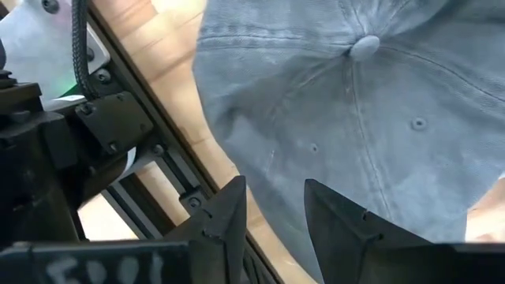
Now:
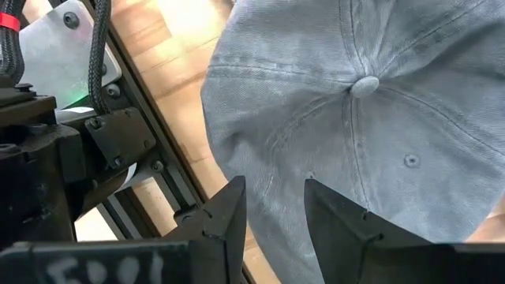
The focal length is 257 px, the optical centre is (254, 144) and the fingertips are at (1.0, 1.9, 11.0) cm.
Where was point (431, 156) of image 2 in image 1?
[439, 117]
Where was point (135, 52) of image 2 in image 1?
[122, 34]
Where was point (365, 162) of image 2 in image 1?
[370, 128]
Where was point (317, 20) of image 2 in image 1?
out of view
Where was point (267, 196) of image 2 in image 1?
[270, 170]
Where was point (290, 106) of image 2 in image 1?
[287, 75]
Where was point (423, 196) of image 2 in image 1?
[432, 158]
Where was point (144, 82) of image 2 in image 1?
[135, 65]
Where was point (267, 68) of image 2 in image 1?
[258, 35]
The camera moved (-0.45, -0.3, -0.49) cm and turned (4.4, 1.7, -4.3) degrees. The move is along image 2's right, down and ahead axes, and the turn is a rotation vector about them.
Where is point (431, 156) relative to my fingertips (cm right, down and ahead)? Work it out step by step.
Match in image 1: (439, 117)
Lens distortion: small
Without the rotation = (439, 117) rotated by (-4.4, -1.7, 4.3) degrees = (428, 150)
Disparity in y = 150 − 156 = -6 px, too small to triangulate
Depth by eye ≈ 14.3 cm
Right of the camera ≈ 10.0 cm
Down from the camera ≈ 0.7 cm
From the fingertips = (right, down, depth) − fingertips = (10.0, 0.7, 14.3) − (1.0, 1.9, 11.0) = (9.0, -1.2, 3.3) cm
If I closed now, would that point be between the fingertips? no
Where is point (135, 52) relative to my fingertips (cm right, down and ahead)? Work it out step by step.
Match in image 1: (122, 34)
Lens distortion: small
Without the rotation = (122, 34) rotated by (-4.4, -1.7, 4.3) degrees = (124, 46)
Disparity in x = 124 − 135 = -11 px
Pixels from centre = 124 − 254 = -130 px
Depth = (focal length × move right − pixels from centre × move ahead) ÷ disparity = (257 × (-0.45) − (-130) × (-0.49)) ÷ (-11) = (-115.65 − 63.7) ÷ (-11) = -179.35 ÷ (-11) = 16.3 cm
Right of the camera ≈ -7.7 cm
Down from the camera ≈ -6.0 cm
From the fingertips = (right, down, depth) − fingertips = (-7.7, -6.0, 16.3) − (1.0, 1.9, 11.0) = (-8.7, -7.9, 5.3) cm
If I closed now, would that point be between the fingertips? no
